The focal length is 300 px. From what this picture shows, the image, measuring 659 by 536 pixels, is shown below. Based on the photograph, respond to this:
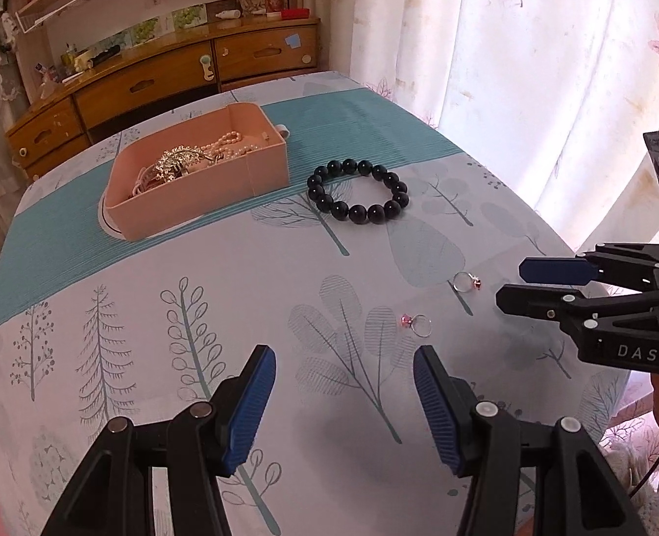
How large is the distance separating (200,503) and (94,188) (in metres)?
0.420

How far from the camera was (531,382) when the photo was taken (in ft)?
0.540

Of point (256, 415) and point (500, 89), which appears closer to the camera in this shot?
point (256, 415)

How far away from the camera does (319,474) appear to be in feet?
0.462

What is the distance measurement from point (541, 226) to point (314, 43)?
36.10 inches

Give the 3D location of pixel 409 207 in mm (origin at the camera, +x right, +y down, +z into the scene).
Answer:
(73, -55, 265)

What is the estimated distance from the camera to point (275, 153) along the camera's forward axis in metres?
0.246

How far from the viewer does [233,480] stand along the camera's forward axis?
137 millimetres

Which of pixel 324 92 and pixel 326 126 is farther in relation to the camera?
pixel 324 92

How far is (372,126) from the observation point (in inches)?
14.10

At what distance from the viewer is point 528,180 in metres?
0.366

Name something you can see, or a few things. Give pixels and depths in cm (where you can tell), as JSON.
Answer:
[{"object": "table", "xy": [108, 332], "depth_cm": 18.9}, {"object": "pink tray", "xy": [265, 169], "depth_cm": 25.6}, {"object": "bead bracelet", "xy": [358, 190]}]

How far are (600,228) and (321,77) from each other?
20.23 inches

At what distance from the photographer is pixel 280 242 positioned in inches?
9.46

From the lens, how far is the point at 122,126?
2.471ft

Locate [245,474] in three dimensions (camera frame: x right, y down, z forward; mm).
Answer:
(-50, 118, 139)

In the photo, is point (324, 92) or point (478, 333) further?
point (324, 92)

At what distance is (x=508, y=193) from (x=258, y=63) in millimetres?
874
